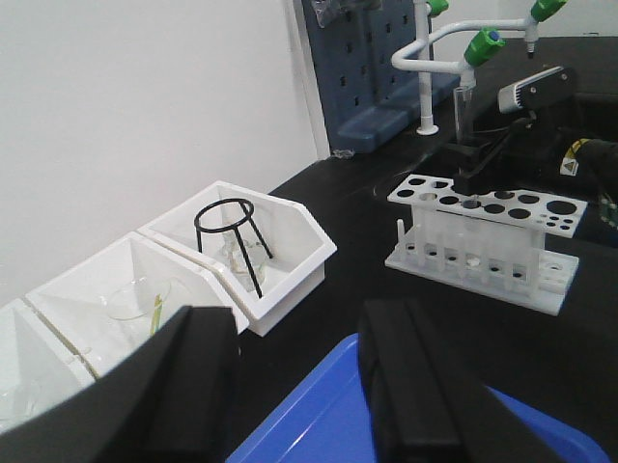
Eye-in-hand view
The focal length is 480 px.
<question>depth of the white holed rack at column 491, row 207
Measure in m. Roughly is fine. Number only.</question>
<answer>0.58</answer>
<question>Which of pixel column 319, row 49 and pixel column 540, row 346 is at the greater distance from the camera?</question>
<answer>pixel column 319, row 49</answer>
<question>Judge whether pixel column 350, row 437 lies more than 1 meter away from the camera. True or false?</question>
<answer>false</answer>
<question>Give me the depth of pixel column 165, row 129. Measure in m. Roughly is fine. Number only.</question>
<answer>0.75</answer>
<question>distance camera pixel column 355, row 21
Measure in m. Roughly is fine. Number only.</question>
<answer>0.96</answer>
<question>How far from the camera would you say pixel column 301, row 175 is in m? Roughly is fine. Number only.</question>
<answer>0.97</answer>
